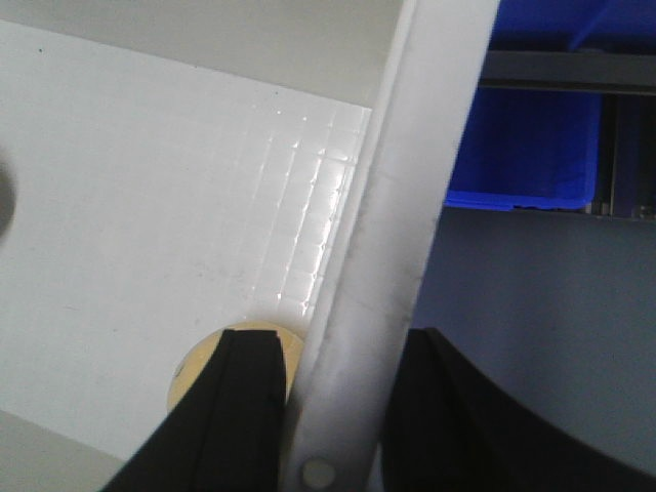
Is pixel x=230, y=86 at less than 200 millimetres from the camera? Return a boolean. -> false
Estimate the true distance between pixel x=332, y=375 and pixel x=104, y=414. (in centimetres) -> Estimated: 31.9 centimetres.
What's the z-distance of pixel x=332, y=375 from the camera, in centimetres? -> Maybe 8.5 centimetres.
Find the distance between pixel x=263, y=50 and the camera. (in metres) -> About 0.286 metres.
